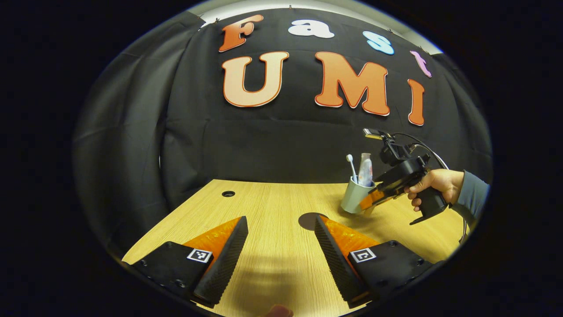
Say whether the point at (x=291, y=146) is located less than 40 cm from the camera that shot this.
no
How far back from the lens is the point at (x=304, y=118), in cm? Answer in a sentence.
Seen from the camera, the point at (x=304, y=118) lies at a depth of 59.1 cm.
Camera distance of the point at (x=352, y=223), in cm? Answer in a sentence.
The range from the camera to the point at (x=352, y=223) is 39.6 cm.
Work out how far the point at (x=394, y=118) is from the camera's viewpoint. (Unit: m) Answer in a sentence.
The camera sees the point at (x=394, y=118) at a depth of 0.540 m.
